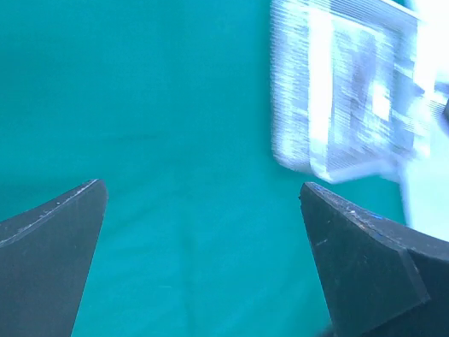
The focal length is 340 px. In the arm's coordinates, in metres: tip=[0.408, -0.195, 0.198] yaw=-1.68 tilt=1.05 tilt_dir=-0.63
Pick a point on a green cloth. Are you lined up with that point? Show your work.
Green cloth: at (107, 59)
Spot straight below the gripper: (70, 165)
Offset right in the picture ≈ 0.031 m
Offset up in the picture ≈ 0.091 m
Picture right, in the arm's axes = (cos(yaw), sin(yaw)) = (cos(-1.68), sin(-1.68)) = (-0.109, -0.994)
Picture up, in the arm's axes = (-sin(yaw), cos(yaw)) = (0.994, -0.109)
Move = offset right × picture right + offset up × picture up = 0.031 × (-0.109, -0.994) + 0.091 × (0.994, -0.109) = (0.087, -0.041) m
New position = tip + move = (0.408, -0.195) + (0.087, -0.041) = (0.495, -0.236) m
Length of the move = √(0.087² + (-0.041)²) = 0.096 m
Lined up (within 0.02 m)? 0.096 ≥ 0.02, so no
